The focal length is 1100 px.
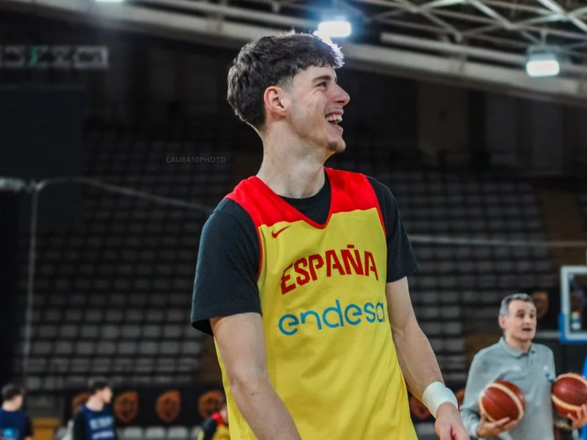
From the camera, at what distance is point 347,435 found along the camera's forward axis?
2461 millimetres

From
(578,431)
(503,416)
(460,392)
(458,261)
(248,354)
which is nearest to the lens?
(248,354)

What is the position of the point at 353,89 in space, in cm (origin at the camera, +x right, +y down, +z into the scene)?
(132, -285, 2401)

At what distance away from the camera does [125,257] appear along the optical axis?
21.0 m

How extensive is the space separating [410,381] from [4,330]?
34.8ft

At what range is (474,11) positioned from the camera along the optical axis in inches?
737

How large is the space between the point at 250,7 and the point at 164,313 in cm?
599

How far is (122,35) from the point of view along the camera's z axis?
24825 mm

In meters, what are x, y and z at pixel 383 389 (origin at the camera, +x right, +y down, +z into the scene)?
(0.20, 0.39, 2.50)

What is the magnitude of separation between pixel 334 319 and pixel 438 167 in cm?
2086

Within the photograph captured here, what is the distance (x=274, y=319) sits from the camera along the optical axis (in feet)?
8.12

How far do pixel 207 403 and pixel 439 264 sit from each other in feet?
25.9

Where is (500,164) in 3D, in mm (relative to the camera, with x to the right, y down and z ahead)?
(4412, -1181, 23360)

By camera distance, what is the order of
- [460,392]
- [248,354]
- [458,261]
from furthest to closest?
[458,261] > [460,392] > [248,354]

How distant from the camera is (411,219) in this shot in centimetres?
2171

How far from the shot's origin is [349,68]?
2102cm

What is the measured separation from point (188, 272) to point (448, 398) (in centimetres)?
1849

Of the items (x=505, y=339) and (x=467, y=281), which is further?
(x=467, y=281)

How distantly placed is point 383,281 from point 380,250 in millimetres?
74

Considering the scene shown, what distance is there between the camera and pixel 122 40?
24856 mm

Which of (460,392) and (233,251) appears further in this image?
(460,392)

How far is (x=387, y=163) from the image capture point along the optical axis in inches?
896

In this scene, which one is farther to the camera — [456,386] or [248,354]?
[456,386]
